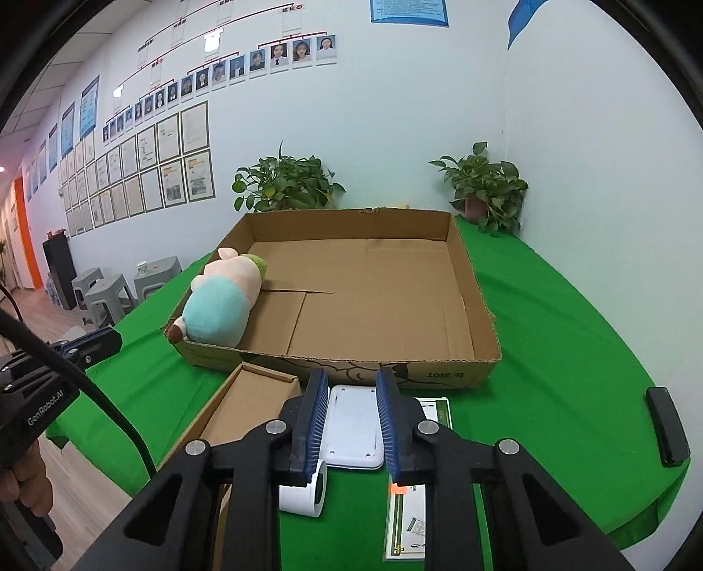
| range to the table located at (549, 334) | 473 mm |
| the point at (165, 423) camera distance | 317 mm |
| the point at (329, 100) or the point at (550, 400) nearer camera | The point at (550, 400) |
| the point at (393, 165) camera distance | 1266 mm |
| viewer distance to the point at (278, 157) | 1317 mm |
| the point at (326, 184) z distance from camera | 1362 mm |
